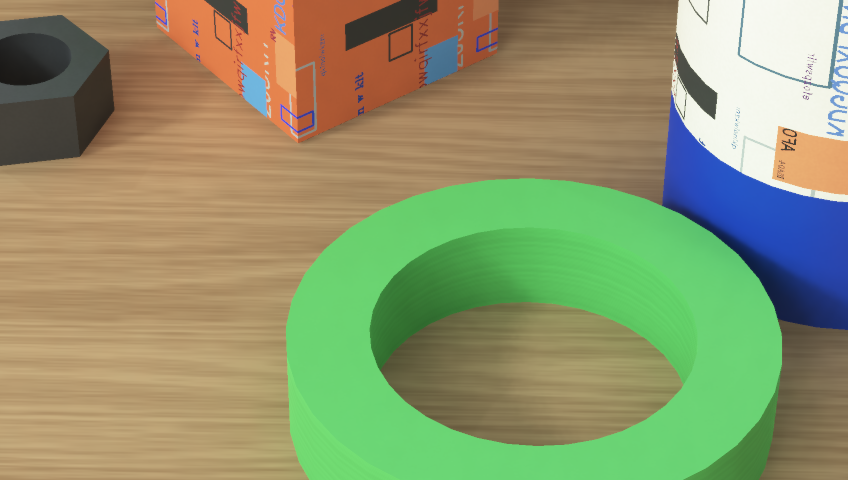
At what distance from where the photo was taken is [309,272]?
1.920ft

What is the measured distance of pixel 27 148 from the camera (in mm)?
654

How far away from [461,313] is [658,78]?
0.115 m

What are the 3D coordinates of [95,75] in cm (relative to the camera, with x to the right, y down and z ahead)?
(-8.8, -4.4, 65.7)

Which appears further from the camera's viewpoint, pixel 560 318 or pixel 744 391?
pixel 560 318

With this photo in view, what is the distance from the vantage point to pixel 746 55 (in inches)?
22.44

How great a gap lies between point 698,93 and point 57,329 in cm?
16.7

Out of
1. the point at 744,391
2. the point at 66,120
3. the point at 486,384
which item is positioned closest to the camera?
the point at 744,391

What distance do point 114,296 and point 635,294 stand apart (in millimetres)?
130

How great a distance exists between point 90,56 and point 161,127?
0.028 metres

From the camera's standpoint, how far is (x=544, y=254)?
60.4 cm

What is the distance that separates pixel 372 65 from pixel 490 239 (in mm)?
87

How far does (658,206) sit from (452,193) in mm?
51

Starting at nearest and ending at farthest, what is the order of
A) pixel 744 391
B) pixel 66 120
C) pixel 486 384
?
1. pixel 744 391
2. pixel 486 384
3. pixel 66 120

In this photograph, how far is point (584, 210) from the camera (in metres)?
0.604

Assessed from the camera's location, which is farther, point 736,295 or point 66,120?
point 66,120

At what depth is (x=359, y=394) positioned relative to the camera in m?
0.553

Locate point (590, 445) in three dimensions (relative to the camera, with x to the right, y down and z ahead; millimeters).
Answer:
(37, 45, 540)

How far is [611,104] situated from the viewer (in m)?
0.678

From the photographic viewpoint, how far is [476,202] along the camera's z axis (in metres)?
0.606

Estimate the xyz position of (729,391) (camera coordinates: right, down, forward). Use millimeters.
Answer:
(69, 34, 554)

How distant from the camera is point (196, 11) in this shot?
681 millimetres
